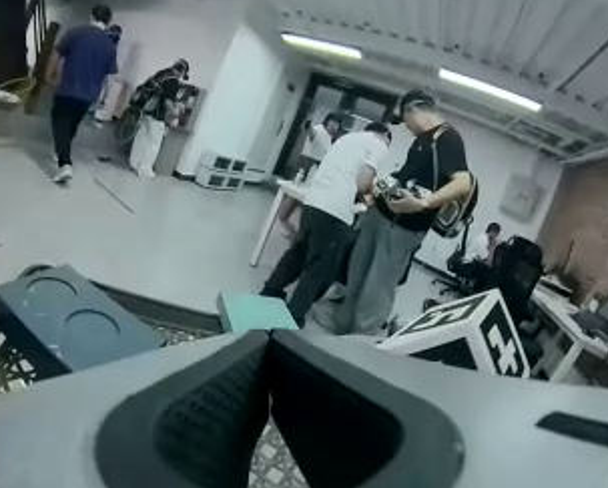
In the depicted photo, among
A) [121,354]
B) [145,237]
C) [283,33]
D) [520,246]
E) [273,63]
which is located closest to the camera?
[121,354]

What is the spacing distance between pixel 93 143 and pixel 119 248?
259.6 cm

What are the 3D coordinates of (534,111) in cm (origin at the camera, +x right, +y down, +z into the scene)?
(341.2, -174.6, 362.9)

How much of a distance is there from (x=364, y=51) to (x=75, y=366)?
186.81 inches

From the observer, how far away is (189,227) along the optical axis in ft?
9.097

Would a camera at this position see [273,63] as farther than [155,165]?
Yes

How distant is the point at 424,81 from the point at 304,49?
2.121 metres

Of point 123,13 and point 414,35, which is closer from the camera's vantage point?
point 414,35

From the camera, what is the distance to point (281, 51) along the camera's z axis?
14.683 ft

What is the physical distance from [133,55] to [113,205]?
355.3 cm

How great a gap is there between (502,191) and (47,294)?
5.933 meters

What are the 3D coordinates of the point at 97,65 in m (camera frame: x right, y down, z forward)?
(-1.868, -1.565, 2.047)

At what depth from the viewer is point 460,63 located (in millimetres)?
3259

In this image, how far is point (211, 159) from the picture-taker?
4.174 m

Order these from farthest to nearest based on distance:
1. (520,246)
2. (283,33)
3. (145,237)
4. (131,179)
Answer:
(283,33)
(131,179)
(520,246)
(145,237)

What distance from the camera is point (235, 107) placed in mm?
4281

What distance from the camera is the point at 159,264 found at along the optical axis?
1.994 m

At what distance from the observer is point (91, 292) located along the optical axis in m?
0.456

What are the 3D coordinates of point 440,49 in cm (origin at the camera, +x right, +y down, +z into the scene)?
(185.1, -243.2, 329.2)

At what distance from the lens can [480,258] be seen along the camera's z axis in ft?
13.807

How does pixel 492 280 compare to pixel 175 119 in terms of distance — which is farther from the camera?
pixel 175 119

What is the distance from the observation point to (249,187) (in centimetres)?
561.7

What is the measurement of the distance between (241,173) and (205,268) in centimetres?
289.5
